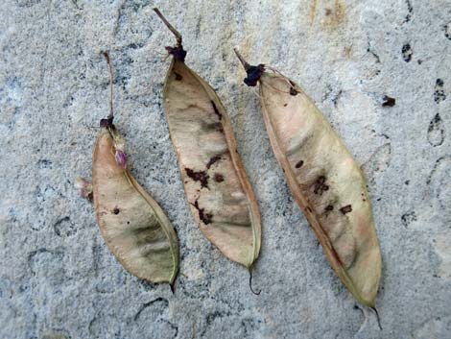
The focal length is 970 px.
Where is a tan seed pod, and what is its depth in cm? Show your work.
Location: (210, 162)
Edge pixels: (154, 9), (247, 266)
Size in pixels = √((247 − 154)² + (266 − 9)²) = 273 px
True size ≈ 7.2 cm
Depth = focal length × true size ÷ size in pixels = 970 × 7.2 ÷ 273 = 25.6 cm
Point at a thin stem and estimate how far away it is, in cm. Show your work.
Location: (110, 84)
Edge pixels: (106, 52), (111, 119)
Size in pixels = √((111 − 106)² + (119 − 52)²) = 67 px
True size ≈ 1.8 cm
Depth = focal length × true size ÷ size in pixels = 970 × 1.8 ÷ 67 = 26.1 cm
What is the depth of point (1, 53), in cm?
26.2
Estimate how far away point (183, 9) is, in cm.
26.3
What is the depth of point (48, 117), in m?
0.262
